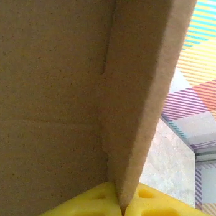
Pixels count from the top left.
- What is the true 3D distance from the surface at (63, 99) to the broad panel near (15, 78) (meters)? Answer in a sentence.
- The distance of the surface at (63, 99) from the broad panel near (15, 78) is about 0.026 m.
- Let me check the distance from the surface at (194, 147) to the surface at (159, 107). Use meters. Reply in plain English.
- Straight-line distance, the surface at (194, 147) to the surface at (159, 107): 0.617 m.
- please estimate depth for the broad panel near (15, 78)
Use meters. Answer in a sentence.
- The camera's distance to the broad panel near (15, 78) comes out to 0.124 m.
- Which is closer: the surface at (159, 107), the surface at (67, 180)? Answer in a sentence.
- In this photo, of the surface at (159, 107) and the surface at (67, 180), the one closer to the camera is the surface at (159, 107).
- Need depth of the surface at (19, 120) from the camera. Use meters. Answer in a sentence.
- Seen from the camera, the surface at (19, 120) lies at a depth of 0.133 m.
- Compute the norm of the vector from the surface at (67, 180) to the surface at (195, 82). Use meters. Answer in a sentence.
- The segment joining the surface at (67, 180) and the surface at (195, 82) has a length of 0.355 m.
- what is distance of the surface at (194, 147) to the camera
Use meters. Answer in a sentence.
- The range from the camera to the surface at (194, 147) is 0.630 m.
